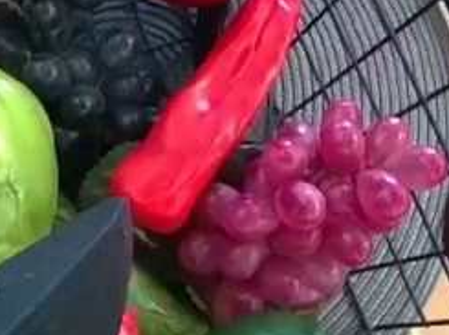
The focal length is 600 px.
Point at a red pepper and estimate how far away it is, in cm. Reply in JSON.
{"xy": [162, 178], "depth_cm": 21.6}
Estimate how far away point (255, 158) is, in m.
0.237
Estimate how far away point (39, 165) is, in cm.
19.7
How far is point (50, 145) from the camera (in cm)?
20.6
